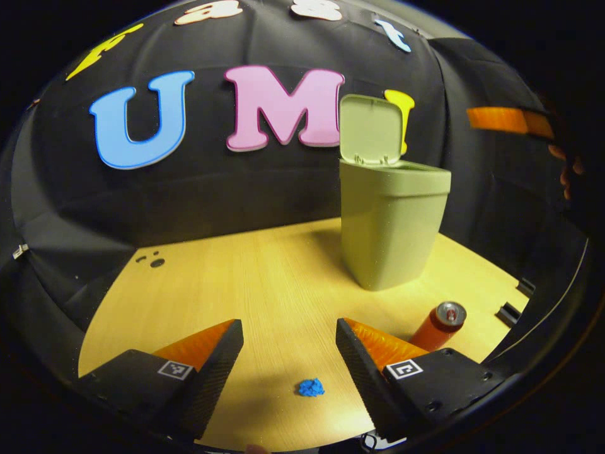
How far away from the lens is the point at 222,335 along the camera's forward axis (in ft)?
0.343

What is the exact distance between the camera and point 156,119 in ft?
1.142

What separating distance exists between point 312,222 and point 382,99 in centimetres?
58.7

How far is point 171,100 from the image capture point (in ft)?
1.099

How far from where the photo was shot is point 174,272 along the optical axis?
0.467m

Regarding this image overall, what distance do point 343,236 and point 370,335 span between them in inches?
15.49

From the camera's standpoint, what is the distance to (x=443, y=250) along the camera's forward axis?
53.3 centimetres

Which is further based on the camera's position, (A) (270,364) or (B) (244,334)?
(B) (244,334)

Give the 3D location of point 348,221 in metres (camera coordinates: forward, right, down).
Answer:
(0.448, 0.105, -0.016)

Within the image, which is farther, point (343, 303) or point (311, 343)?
point (343, 303)

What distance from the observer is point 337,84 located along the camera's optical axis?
18.11 inches

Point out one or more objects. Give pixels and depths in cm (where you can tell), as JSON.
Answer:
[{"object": "pop can", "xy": [437, 324], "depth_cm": 18.6}, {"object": "blue crumpled paper", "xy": [309, 387]}, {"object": "bench", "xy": [233, 284], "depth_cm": 43.5}]

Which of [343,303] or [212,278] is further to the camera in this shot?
[212,278]

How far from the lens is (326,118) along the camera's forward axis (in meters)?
0.518

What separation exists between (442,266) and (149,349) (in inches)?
28.60

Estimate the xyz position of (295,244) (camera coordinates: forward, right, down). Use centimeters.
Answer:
(61.0, -2.2, 6.2)

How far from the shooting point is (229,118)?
1.419 ft

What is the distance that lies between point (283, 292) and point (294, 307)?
53mm
